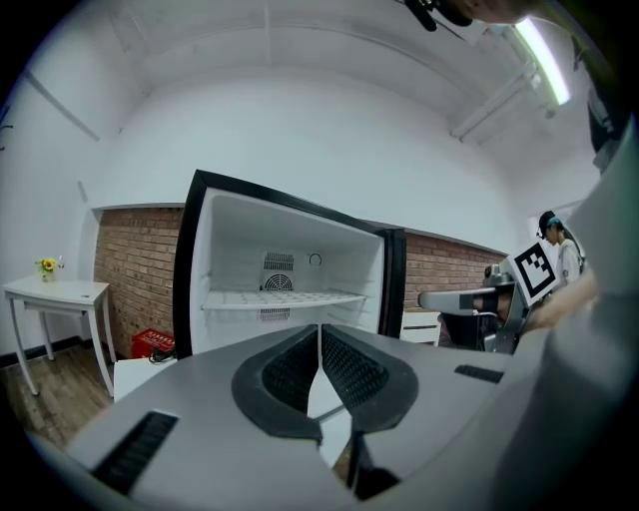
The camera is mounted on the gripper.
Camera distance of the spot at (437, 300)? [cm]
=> Approx. 16.4 centimetres
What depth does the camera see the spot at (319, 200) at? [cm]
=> Approx. 82.5 centimetres
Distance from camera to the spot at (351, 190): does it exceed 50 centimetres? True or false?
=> True
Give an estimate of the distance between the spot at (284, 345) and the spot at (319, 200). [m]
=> Approx. 0.829 metres
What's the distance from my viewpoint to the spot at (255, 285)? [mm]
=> Approx. 380 millimetres
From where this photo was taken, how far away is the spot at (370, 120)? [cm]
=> Approx. 94.2 centimetres
